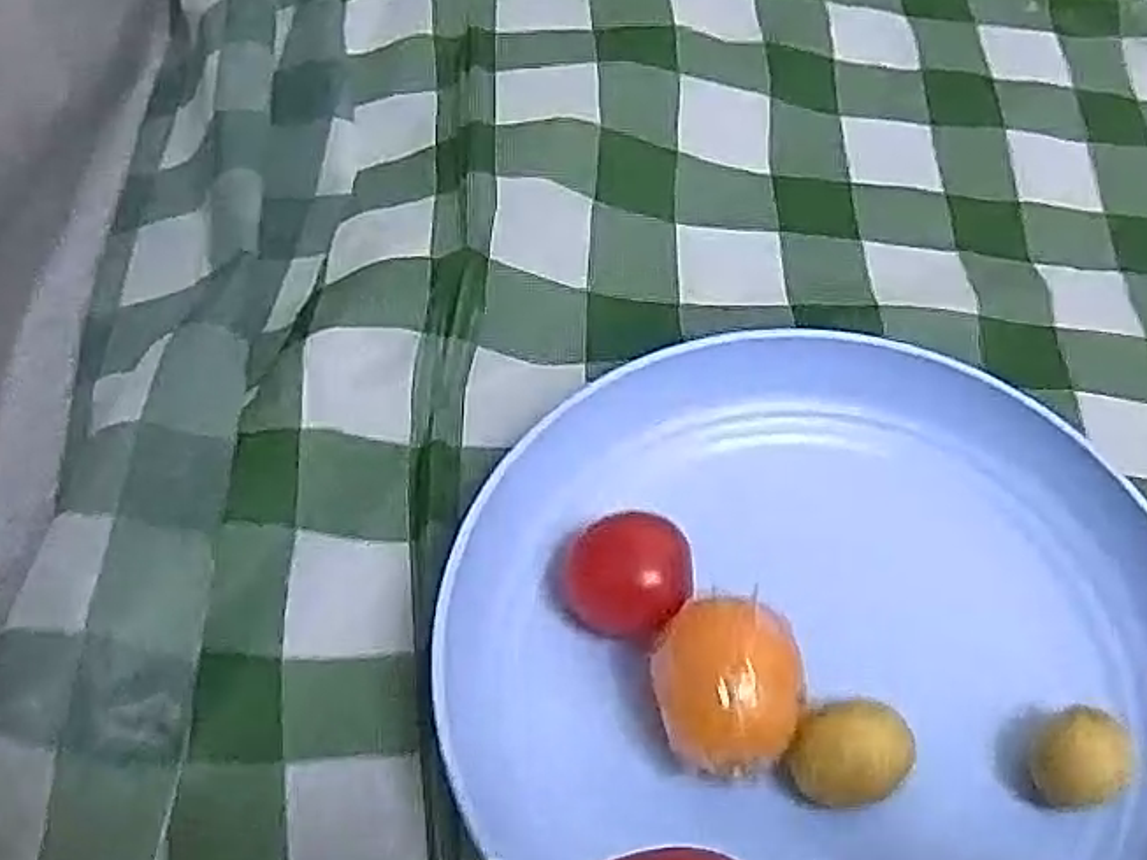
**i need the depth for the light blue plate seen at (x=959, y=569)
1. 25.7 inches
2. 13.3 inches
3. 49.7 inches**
2. 13.3 inches

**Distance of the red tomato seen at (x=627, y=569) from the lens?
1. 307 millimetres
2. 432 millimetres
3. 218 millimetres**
1. 307 millimetres

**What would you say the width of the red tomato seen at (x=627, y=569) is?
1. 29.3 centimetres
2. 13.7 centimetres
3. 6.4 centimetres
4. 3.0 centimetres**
4. 3.0 centimetres

